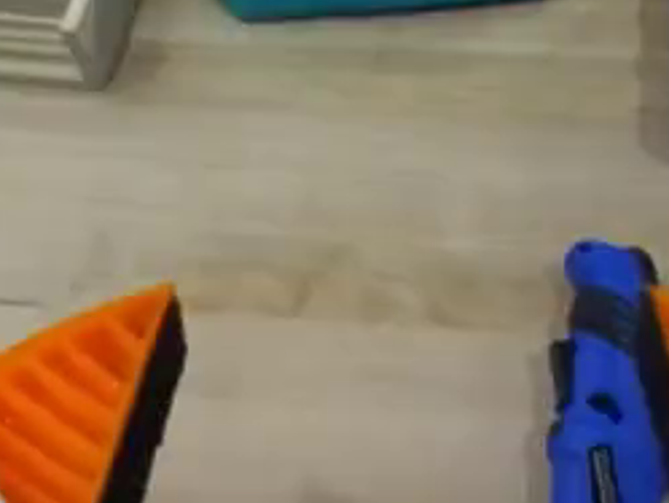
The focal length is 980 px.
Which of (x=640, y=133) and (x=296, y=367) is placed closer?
(x=296, y=367)

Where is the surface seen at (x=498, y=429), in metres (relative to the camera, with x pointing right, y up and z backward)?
(0.078, -0.084, -0.461)

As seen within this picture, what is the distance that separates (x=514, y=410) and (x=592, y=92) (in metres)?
0.200

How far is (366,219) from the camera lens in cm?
52.6

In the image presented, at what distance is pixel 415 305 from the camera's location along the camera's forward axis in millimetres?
497

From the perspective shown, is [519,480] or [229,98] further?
[229,98]

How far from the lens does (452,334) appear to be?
488mm

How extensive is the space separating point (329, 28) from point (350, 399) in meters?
0.242

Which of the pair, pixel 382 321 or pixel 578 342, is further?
pixel 382 321

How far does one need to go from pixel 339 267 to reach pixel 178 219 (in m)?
0.094

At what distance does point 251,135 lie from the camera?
22.13 inches

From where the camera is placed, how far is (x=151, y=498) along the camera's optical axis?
460 millimetres

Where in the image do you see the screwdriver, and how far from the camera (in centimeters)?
(603, 485), 40.0 centimeters

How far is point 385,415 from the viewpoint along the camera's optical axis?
47.0 cm

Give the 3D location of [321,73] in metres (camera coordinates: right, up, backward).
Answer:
(-0.007, 0.105, -0.582)

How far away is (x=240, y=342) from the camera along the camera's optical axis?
0.496 m

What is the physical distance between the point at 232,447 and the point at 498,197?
19.2 cm

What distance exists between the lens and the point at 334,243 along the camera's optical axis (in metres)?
0.520
